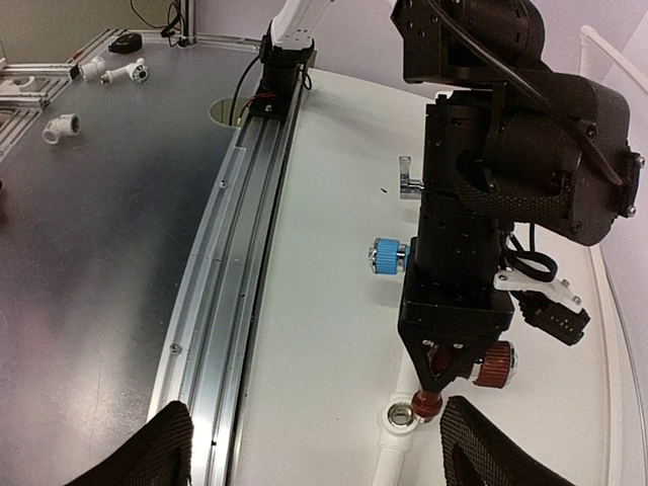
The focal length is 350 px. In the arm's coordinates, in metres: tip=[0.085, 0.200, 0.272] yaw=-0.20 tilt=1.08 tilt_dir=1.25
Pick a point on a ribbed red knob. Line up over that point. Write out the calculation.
Ribbed red knob: at (498, 367)
Where the gripper would land: (262, 444)
Offset right in the image ≈ 0.156 m
Offset up in the image ≈ 0.040 m
Image right, in the arm's axes = (cos(yaw), sin(yaw)) = (cos(-0.20), sin(-0.20)) = (0.980, -0.199)
Image up, in the arm's axes = (-sin(yaw), cos(yaw)) = (0.199, 0.980)
Move = offset right × image right + offset up × image up = 0.156 × (0.980, -0.199) + 0.040 × (0.199, 0.980) = (0.161, 0.008) m
Goal = tip + move = (0.085, 0.200) + (0.161, 0.008) = (0.246, 0.208) m
Length of the move = √(0.161² + 0.008²) = 0.161 m
Lined up to begin with (within 0.02 m)? 0.161 ≥ 0.02, so no
